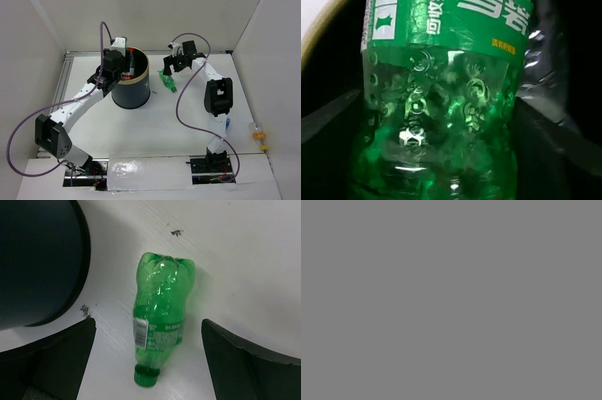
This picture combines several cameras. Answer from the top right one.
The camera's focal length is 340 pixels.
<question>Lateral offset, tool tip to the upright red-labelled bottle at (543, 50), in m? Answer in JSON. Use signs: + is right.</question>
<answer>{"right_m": 0.057}</answer>
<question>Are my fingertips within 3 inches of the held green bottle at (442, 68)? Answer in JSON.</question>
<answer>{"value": true}</answer>
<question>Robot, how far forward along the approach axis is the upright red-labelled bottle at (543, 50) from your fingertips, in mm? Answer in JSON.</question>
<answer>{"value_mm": 41}</answer>
